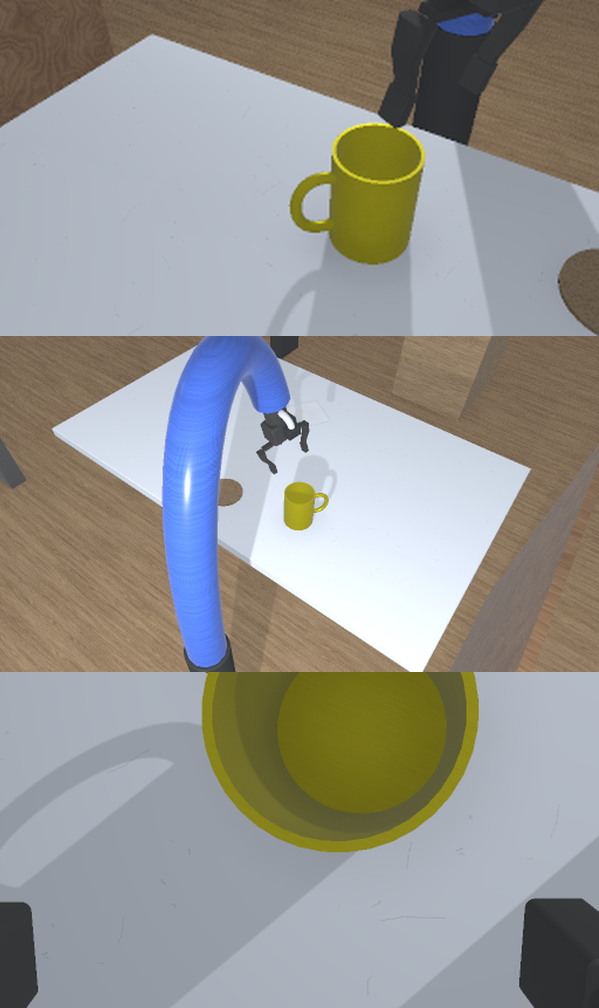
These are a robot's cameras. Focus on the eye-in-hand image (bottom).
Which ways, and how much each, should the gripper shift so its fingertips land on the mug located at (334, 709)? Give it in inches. 0.9 inches to the right; 1.1 inches up; 6.5 inches forward.
